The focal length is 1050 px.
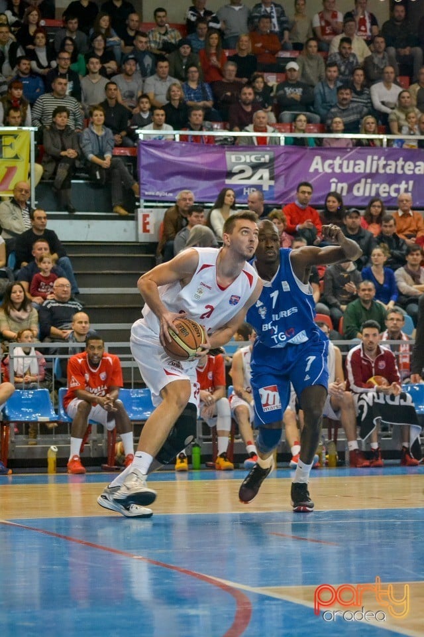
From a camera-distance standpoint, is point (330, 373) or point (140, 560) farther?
point (330, 373)

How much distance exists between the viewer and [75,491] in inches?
356

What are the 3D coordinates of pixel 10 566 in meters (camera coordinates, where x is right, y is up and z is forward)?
(-0.87, -1.07, 4.53)

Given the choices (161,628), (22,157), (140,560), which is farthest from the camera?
(22,157)

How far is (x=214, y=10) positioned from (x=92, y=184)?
7.08 meters

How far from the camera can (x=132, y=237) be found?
1656cm

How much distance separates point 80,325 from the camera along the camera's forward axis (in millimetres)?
12883

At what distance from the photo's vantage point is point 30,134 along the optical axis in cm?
1558

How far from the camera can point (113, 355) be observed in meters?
12.2

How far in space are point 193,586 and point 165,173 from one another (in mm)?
12851

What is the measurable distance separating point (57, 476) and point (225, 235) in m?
5.33

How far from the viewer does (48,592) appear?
3.87 meters

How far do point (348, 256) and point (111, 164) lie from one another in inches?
393

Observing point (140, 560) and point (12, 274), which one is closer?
point (140, 560)

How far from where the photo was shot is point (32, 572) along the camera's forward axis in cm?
435

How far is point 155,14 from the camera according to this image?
1938 cm

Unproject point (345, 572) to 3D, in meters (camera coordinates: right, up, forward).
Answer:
(0.53, -1.01, 4.19)

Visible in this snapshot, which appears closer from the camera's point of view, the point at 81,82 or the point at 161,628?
the point at 161,628

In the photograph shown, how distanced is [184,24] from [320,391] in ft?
51.0

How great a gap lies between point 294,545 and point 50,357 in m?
8.08

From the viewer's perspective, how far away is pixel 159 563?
4.53 m

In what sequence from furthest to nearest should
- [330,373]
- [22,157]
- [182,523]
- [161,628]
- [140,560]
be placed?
[22,157] → [330,373] → [182,523] → [140,560] → [161,628]

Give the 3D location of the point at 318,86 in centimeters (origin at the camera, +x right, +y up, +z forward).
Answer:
(195, 421, 1903)
